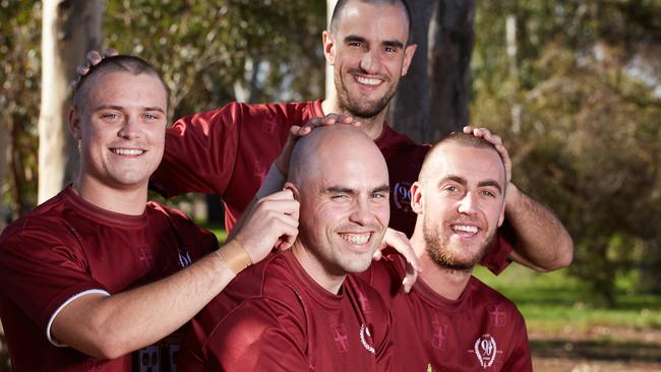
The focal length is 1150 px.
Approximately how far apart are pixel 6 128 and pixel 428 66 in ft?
15.5

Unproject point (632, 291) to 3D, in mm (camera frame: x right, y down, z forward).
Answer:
(5432, 1896, 20641)

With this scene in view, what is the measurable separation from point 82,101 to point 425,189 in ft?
4.82

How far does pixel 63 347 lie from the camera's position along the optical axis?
387 centimetres

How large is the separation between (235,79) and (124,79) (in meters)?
7.66

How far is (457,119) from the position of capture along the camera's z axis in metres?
7.79

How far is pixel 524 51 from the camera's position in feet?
103

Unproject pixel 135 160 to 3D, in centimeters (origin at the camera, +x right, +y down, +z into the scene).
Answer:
(-68, -9, 401)

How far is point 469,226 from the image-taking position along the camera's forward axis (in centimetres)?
464

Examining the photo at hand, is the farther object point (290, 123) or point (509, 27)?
point (509, 27)

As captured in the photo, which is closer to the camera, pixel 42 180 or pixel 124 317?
pixel 124 317

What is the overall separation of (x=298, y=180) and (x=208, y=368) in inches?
29.5

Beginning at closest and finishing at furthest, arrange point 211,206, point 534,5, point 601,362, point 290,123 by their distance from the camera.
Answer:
point 290,123, point 601,362, point 534,5, point 211,206

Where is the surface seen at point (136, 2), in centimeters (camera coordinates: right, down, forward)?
(-188, -178, 1112)

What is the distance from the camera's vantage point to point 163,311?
3.62 m

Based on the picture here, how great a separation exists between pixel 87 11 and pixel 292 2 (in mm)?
5051

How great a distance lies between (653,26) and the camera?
62.6ft

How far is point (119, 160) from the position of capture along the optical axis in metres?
4.00

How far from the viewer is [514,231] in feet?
17.5

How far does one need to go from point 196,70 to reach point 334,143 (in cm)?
706

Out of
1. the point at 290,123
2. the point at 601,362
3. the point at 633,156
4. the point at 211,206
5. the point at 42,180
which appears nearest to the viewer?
the point at 290,123

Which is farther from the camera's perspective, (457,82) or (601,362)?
(601,362)

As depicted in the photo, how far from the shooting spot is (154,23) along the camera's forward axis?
1106cm
